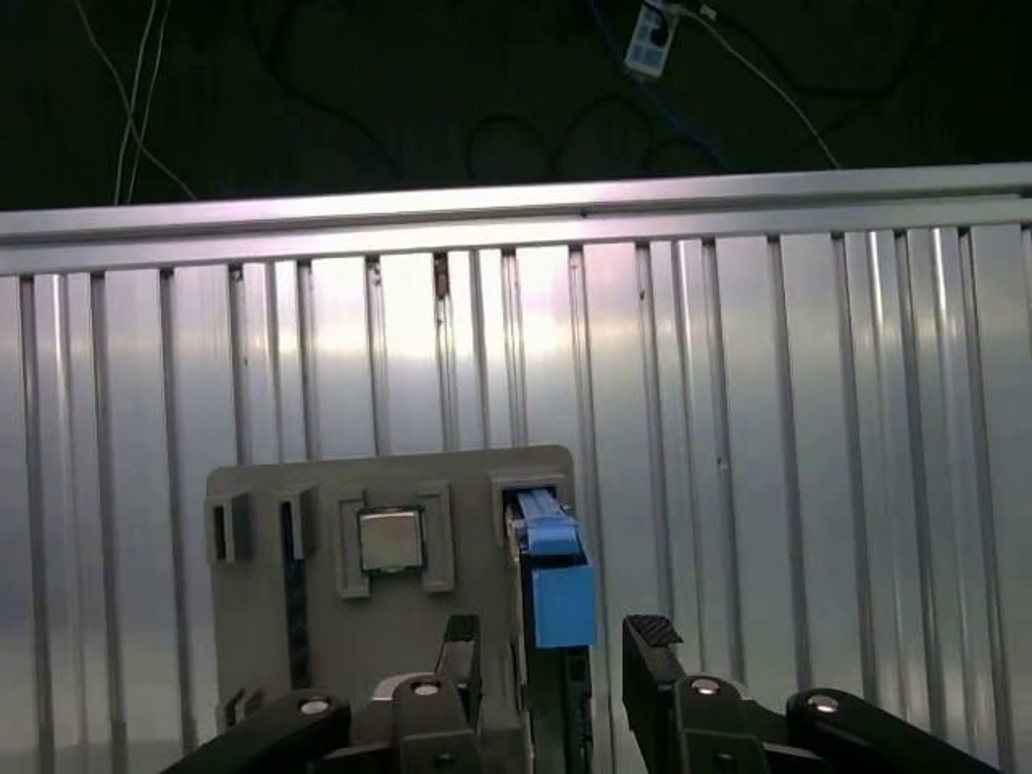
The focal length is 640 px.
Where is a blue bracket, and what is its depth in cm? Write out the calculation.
Position in the image: (560, 565)
Edges: (531, 571), (590, 564)
Size in pixels = √((590 - 531)² + (571 - 564)²) = 59 px
Actual size ≈ 2.0 cm
Depth = focal length · actual size / size in pixels = 640 · 2.0 / 59 = 21.7 cm
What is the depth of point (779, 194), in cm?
38.0
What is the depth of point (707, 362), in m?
0.380
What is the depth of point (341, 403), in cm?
37.1
